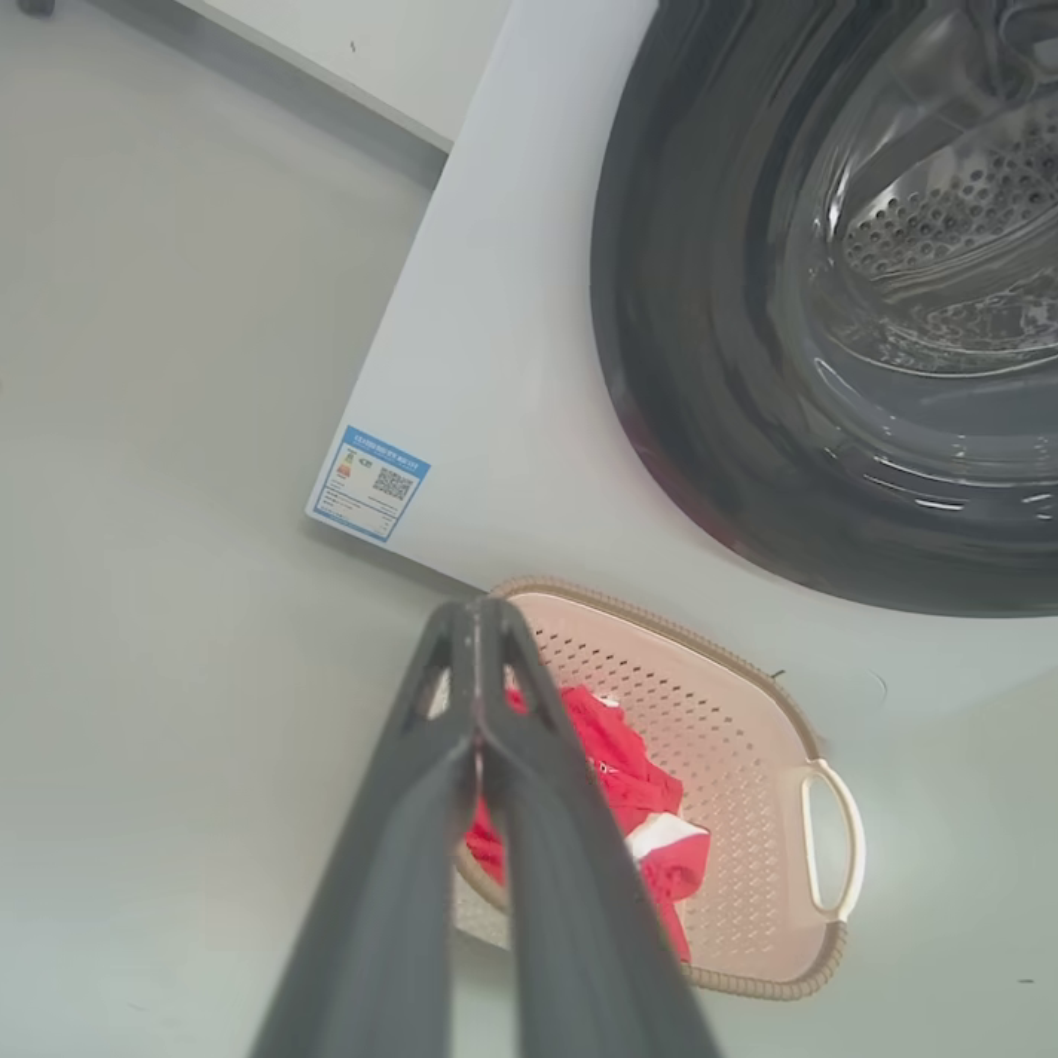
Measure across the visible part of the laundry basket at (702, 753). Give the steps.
Physical span ≈ 26.8 cm
Edges: (627, 605), (820, 986)
Apparent span = √((820 - 627)² + (986 - 605)²) = 427 px
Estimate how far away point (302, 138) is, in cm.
100.6
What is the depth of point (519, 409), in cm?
48.7
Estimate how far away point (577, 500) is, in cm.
54.0
